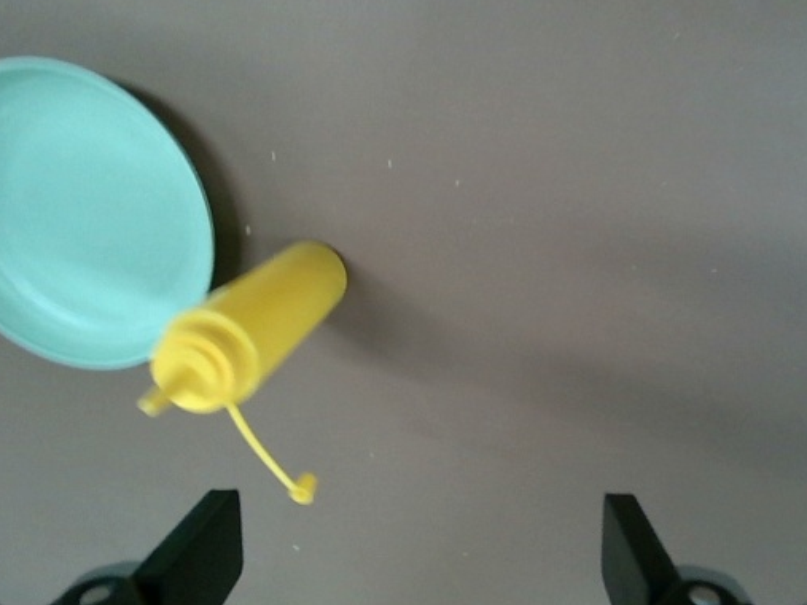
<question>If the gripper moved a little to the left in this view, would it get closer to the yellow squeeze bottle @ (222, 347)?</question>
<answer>yes</answer>
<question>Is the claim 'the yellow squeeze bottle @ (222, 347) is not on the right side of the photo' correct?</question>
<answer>yes</answer>
